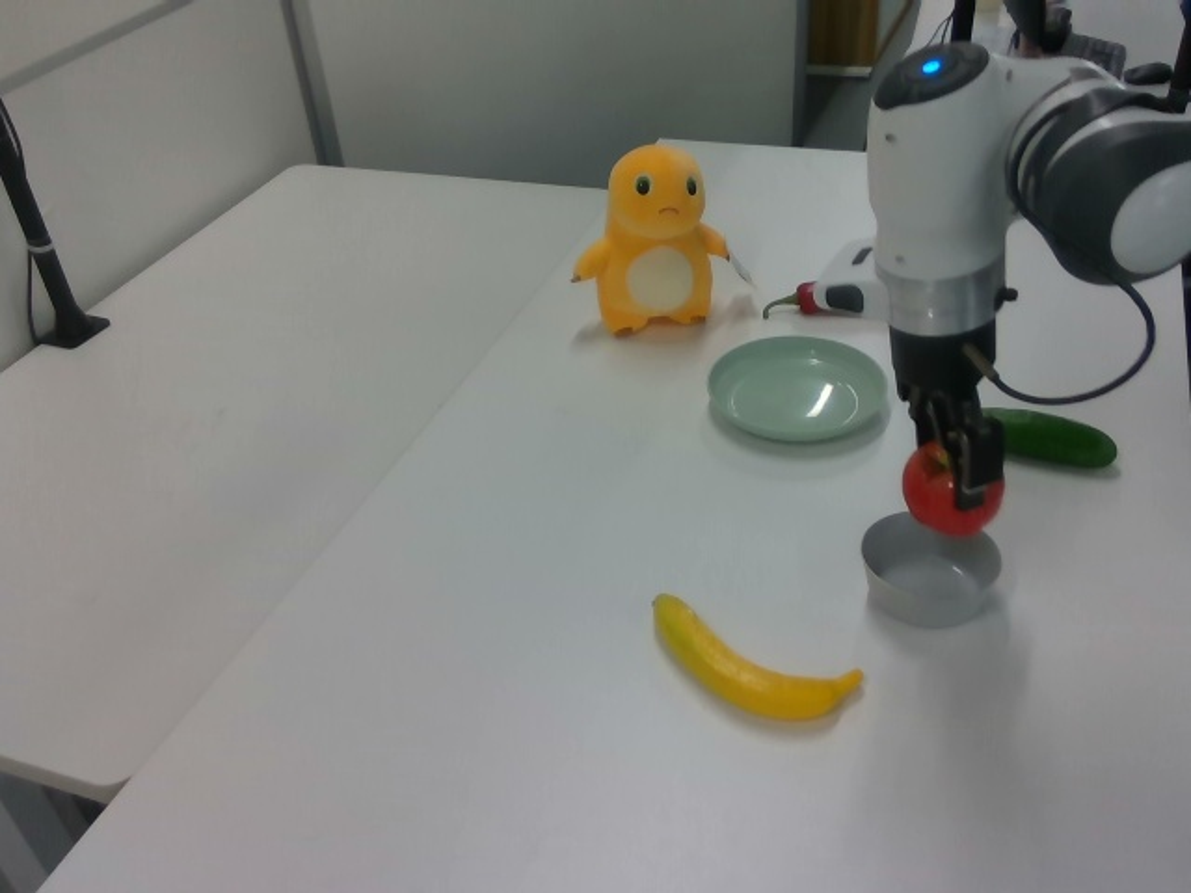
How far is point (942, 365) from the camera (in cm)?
81.5
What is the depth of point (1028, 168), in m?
0.711
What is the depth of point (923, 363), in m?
0.819
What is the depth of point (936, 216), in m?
0.728
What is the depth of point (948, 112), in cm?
68.8
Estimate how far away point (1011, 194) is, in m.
0.748
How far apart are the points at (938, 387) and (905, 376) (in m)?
0.026
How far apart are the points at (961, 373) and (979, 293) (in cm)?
7.0
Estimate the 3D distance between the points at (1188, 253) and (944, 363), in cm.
18.1
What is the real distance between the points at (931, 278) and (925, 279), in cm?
0.4
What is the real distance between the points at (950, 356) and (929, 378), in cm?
2.5
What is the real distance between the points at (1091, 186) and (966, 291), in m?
0.125
